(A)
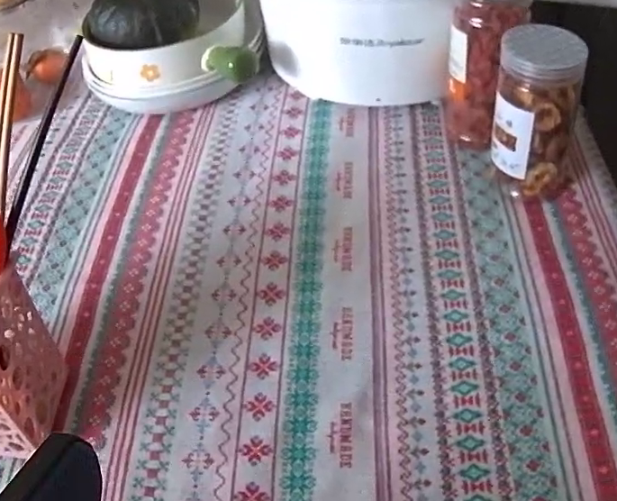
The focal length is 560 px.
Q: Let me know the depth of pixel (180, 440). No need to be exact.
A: 14 inches.
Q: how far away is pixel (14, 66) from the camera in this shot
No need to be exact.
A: 12 inches.
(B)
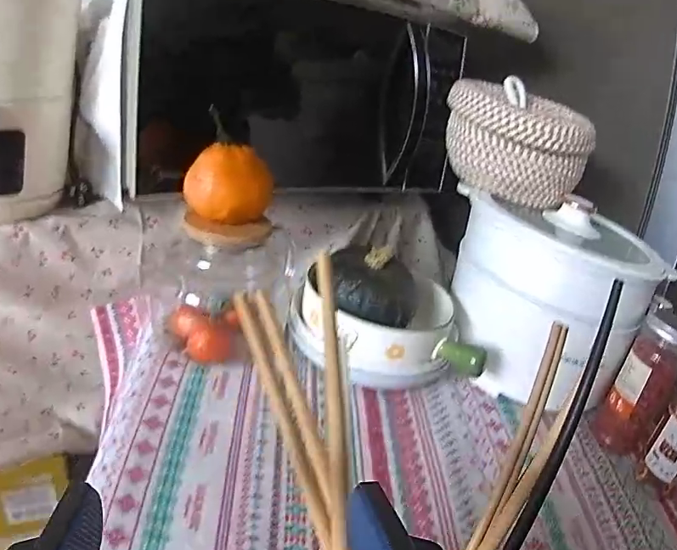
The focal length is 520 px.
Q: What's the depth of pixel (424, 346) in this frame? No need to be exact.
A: 19 inches.
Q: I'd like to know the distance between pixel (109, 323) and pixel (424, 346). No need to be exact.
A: 14 inches.
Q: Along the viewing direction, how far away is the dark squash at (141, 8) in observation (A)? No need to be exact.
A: 21 inches.
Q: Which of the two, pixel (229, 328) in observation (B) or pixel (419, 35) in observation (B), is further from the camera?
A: Pixel (419, 35) in observation (B).
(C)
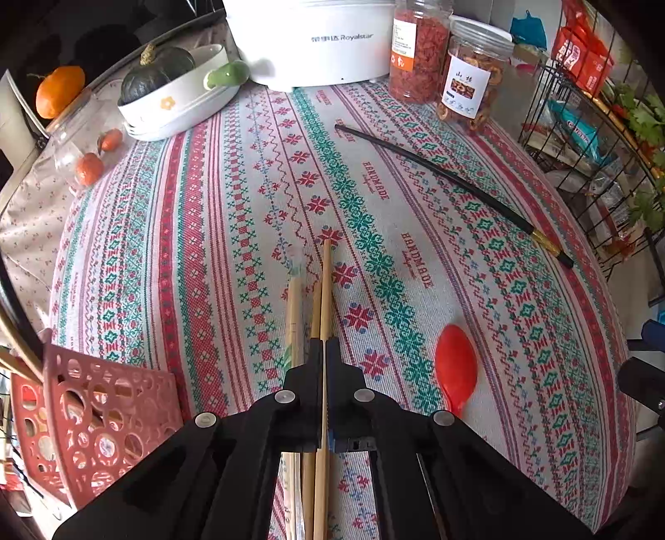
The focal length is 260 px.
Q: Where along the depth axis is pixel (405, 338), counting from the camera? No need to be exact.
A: 6 inches.
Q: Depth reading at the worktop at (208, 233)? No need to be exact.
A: 7 inches.
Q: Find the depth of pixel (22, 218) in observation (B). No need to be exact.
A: 20 inches.
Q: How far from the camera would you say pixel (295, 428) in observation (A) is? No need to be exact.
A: 14 inches.
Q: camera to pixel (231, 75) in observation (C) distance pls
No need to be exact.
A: 7 inches.
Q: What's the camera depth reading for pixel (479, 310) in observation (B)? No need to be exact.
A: 21 inches.
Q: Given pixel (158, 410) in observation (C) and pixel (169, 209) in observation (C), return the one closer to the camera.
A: Pixel (158, 410) in observation (C).
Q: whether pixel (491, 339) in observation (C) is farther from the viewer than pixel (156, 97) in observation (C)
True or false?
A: False.
